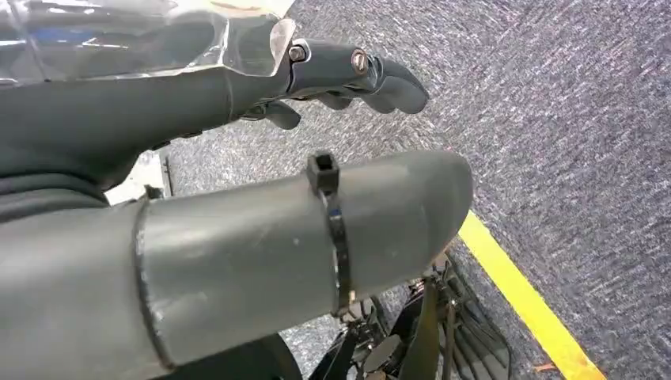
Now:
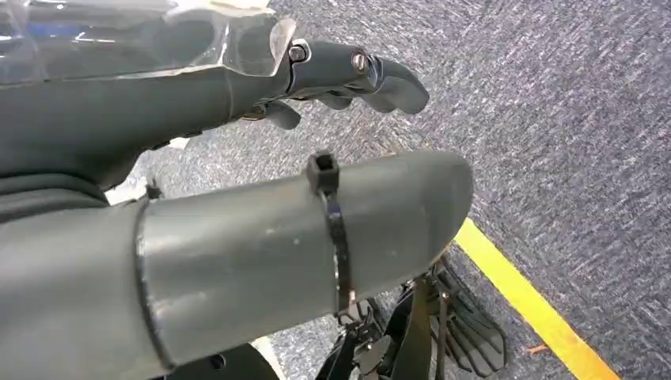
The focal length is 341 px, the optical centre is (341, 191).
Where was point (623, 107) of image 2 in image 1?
[660, 128]
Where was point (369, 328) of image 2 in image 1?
[371, 327]
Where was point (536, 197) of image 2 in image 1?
[558, 212]
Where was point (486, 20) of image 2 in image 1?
[523, 27]
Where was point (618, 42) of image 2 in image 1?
[662, 61]
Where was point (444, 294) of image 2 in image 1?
[453, 301]
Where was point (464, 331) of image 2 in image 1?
[470, 341]
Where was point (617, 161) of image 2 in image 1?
[648, 184]
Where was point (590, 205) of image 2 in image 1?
[615, 226]
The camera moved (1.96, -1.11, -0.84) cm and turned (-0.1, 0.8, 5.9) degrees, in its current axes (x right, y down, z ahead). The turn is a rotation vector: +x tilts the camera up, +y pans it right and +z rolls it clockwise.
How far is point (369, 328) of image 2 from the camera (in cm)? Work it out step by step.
Same point in image 1: (371, 327)
Lens distortion: small
Corrected for the turn = (371, 327) rotated by (0.1, -0.8, -5.9) degrees = (380, 323)
Parallax in x = 380 - 369 = 11 px
Pixels from centre = 380 - 341 = 39 px
Depth = (focal length * move right - pixels from centre * move ahead) / parallax = (341 * 1.96 - 39 * (-0.84)) / 11 = (668.36 - (-32.76)) / 11 = 701.12 / 11 = 63.7 cm
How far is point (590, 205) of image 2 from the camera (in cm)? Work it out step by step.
Same point in image 1: (615, 226)
Lens distortion: small
Corrected for the turn = (615, 226) rotated by (0.1, -0.8, -5.9) degrees = (609, 197)
Parallax in x = 609 - 590 = 19 px
Pixels from centre = 609 - 341 = 268 px
Depth = (focal length * move right - pixels from centre * move ahead) / parallax = (341 * 1.96 - 268 * (-0.84)) / 19 = (668.36 - (-225.12)) / 19 = 893.48 / 19 = 47.0 cm
